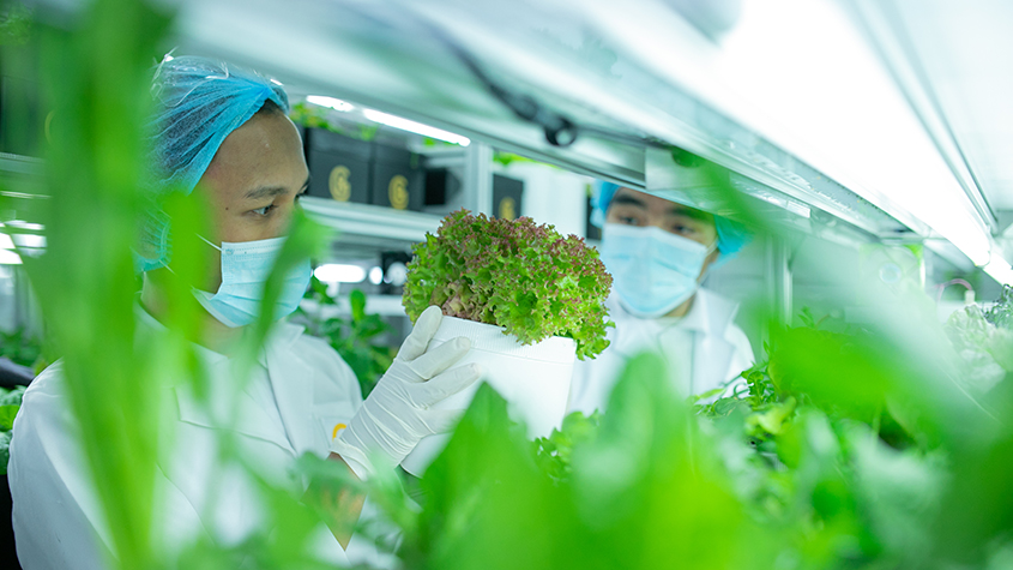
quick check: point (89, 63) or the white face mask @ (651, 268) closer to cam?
point (89, 63)

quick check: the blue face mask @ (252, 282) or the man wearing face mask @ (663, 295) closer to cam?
the blue face mask

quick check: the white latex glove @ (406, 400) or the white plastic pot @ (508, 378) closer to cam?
the white plastic pot

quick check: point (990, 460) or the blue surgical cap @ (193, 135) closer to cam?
point (990, 460)

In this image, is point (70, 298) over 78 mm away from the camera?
yes

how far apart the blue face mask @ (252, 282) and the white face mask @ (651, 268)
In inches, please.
20.3 in

